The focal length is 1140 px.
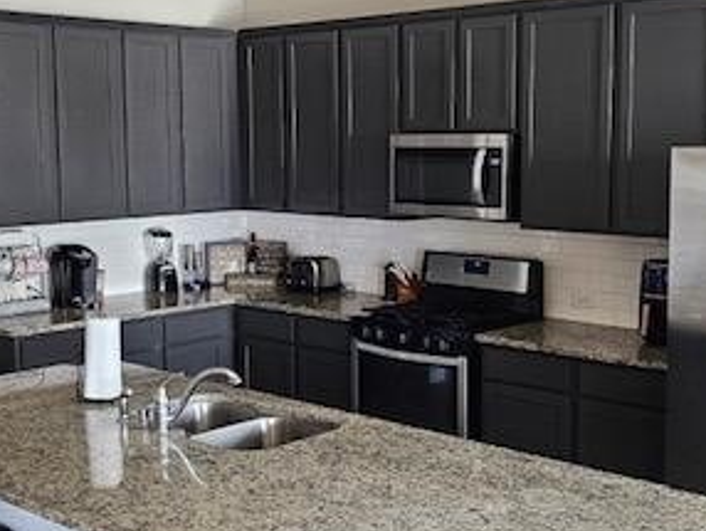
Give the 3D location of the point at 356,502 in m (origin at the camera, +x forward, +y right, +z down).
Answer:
(2.67, 0.01, 0.55)

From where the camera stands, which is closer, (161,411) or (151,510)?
(151,510)

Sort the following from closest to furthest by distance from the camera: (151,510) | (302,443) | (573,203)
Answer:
1. (151,510)
2. (302,443)
3. (573,203)

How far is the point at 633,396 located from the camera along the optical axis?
4425 millimetres

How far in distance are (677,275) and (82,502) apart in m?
2.35

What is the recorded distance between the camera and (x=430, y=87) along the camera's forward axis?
540cm

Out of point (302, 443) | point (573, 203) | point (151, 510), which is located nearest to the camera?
point (151, 510)

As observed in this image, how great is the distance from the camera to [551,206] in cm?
495

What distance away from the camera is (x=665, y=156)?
454 cm

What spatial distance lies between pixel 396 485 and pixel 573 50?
260 centimetres

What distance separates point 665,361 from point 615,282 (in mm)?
848

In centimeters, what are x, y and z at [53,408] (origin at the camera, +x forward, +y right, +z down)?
(362, -94, 45)

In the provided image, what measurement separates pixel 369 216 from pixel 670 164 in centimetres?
184

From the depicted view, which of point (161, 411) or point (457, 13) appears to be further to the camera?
point (457, 13)

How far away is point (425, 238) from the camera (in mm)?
5951

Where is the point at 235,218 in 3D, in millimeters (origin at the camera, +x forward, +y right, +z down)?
(6753, -690, -278)

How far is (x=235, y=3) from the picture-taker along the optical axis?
6.62 metres

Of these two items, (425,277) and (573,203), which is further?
(425,277)

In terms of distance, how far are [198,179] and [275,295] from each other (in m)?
0.75

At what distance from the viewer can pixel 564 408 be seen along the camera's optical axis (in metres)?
4.66

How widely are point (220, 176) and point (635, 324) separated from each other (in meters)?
2.45

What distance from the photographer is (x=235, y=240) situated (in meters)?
6.66

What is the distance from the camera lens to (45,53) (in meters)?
5.50
